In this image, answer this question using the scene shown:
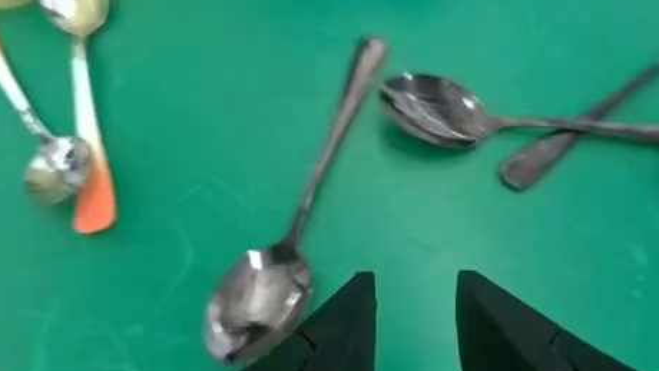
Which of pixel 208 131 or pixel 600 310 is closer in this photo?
pixel 600 310

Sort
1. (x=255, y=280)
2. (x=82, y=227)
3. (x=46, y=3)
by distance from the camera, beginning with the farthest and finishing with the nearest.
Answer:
(x=46, y=3)
(x=82, y=227)
(x=255, y=280)

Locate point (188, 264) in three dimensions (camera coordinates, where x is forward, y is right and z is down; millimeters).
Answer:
(213, -63, 36)

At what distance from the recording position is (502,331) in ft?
0.23

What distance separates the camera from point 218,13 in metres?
0.27

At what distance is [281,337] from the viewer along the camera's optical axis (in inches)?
6.99

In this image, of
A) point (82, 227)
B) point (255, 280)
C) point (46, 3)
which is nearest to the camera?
point (255, 280)

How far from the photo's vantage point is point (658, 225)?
19.3 centimetres

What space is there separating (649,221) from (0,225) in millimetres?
303

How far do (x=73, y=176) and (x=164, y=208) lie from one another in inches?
1.60

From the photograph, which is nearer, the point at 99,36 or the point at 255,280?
the point at 255,280

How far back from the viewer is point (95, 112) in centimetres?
25.3

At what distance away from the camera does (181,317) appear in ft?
0.67

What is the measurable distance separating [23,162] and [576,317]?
274 mm

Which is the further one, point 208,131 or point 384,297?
point 208,131

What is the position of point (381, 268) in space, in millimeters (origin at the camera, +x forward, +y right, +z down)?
(201, 23, 37)

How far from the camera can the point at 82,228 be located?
0.730 ft

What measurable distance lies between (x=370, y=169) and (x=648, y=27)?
167 mm

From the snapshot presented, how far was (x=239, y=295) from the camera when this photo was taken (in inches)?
6.94

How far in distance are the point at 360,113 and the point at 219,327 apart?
0.400 feet

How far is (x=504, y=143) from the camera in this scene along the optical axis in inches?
8.61

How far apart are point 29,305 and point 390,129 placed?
18.4cm

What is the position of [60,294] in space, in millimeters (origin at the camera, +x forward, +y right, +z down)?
(215, -121, 49)
